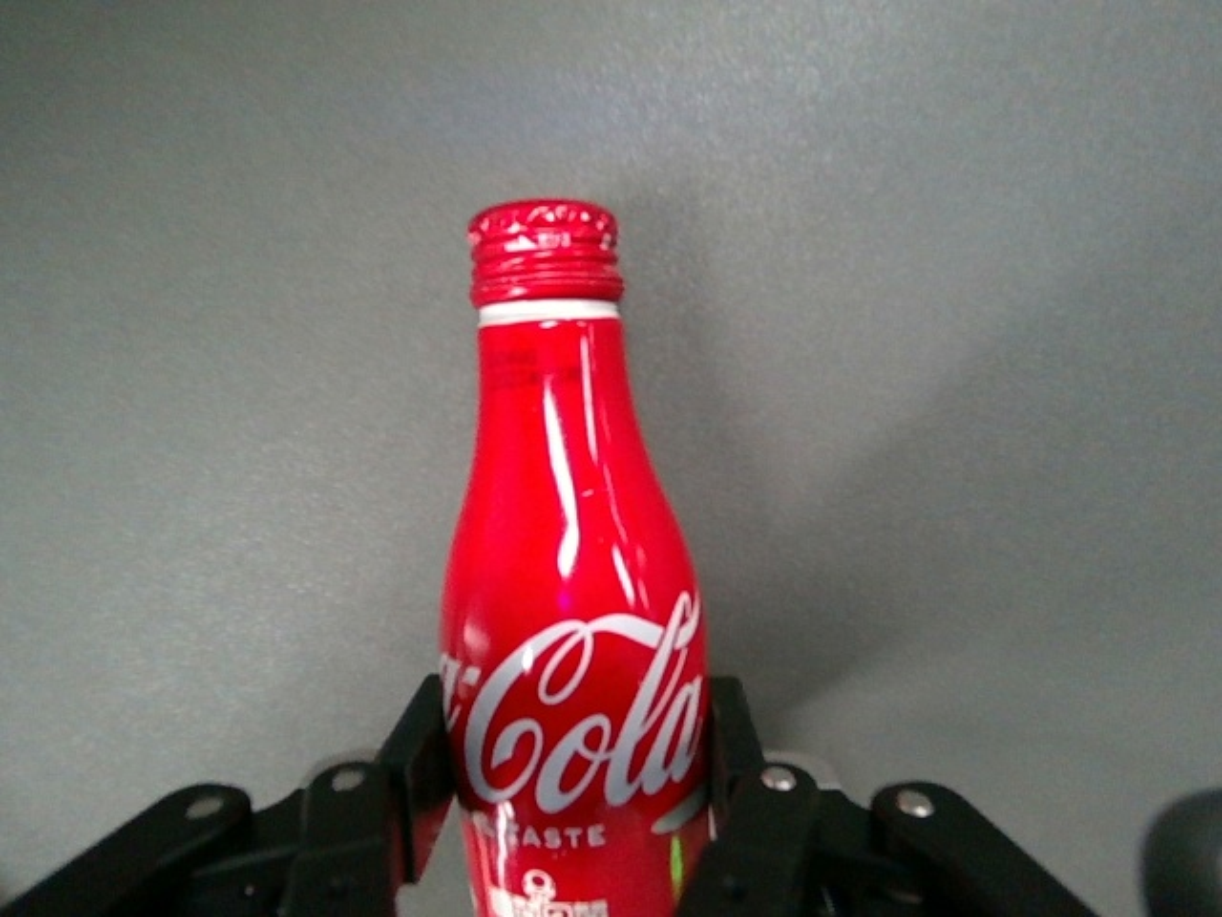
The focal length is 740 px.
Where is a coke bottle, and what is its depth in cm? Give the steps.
Location: (575, 669)
Edge pixels: (450, 562), (688, 555)
Apparent span = √((688 − 450)² + (562 − 555)²) = 238 px
Real span ≈ 4.3 cm
Depth = focal length × real span ÷ apparent span = 740 × 4.3 ÷ 238 = 13.4 cm
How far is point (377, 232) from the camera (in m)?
0.17
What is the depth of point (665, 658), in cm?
12.7
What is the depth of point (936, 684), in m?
0.17
